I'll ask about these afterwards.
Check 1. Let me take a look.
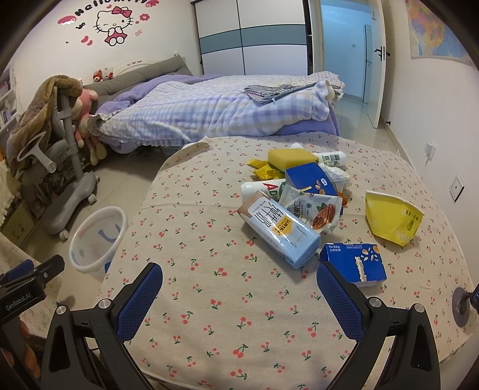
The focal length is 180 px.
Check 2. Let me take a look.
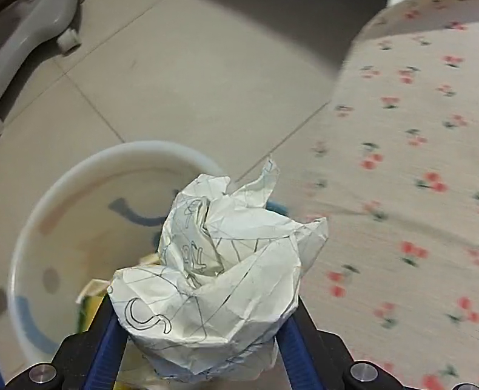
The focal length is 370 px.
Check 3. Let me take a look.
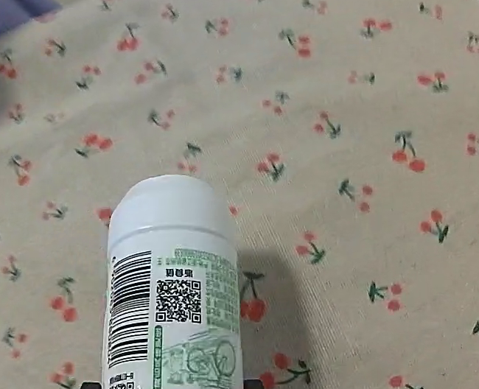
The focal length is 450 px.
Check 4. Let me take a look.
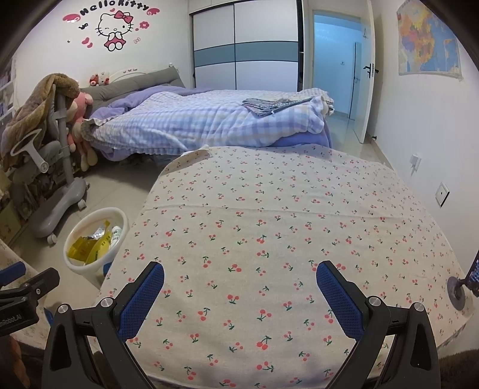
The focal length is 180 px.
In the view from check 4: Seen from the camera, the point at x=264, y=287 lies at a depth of 218 millimeters.
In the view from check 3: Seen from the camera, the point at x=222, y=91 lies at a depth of 208 millimeters.
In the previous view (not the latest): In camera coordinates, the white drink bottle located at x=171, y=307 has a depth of 102 millimeters.
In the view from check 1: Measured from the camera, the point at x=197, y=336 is 174 millimeters away.
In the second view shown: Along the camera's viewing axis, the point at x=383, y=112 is 229 millimeters out.
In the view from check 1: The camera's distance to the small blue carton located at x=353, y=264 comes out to 198 millimeters.
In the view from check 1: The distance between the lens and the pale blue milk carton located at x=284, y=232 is 228 millimeters.
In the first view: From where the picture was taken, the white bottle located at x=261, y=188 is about 305 millimeters away.
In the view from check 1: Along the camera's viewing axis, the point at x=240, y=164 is 426 millimeters out.
